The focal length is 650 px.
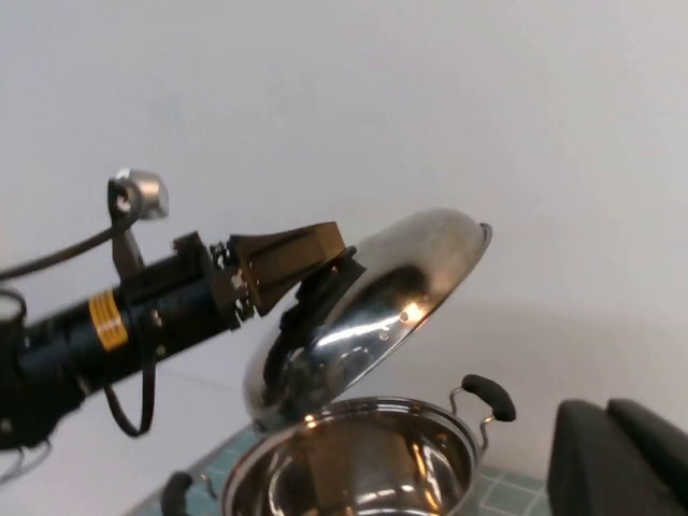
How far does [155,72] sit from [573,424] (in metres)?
0.819

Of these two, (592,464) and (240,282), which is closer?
(592,464)

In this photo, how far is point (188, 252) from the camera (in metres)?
0.391

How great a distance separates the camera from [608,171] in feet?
1.788

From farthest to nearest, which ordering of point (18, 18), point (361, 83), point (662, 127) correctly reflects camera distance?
1. point (18, 18)
2. point (361, 83)
3. point (662, 127)

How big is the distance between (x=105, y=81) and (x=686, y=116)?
708mm

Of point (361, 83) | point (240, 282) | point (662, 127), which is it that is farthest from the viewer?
point (361, 83)

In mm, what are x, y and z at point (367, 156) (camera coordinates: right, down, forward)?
(27, -122, 688)

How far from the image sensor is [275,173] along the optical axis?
2.552 ft

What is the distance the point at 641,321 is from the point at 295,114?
411 mm

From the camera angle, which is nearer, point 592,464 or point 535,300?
point 592,464

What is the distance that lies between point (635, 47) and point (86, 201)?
79.7 cm

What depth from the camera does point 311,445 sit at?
0.634 meters

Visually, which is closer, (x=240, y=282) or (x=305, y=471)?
(x=240, y=282)

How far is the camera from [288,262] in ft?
1.340

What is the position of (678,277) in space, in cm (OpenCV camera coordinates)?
(28.0, 0.5, 54.6)

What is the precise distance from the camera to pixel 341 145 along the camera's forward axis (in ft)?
2.307

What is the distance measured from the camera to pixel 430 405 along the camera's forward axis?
1.998ft

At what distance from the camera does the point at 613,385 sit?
62.6cm

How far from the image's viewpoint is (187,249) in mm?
392

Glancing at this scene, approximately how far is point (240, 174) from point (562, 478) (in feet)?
2.424

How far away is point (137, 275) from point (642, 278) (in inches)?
16.49

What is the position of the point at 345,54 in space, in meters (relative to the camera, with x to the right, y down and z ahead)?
(0.004, -0.219, 0.657)
